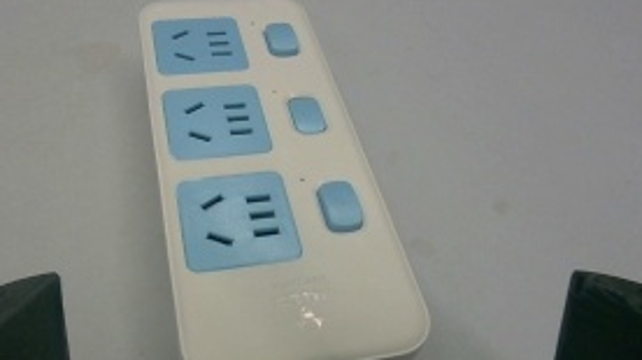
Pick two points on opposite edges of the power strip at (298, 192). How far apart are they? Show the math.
Real size ≈ 6.8 cm
Edges: (164, 210), (374, 183)
Size in pixels = √((374 - 164)² + (210 - 183)²) = 212 px
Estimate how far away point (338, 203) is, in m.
0.158
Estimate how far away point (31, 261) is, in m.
0.172
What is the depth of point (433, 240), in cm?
19.2
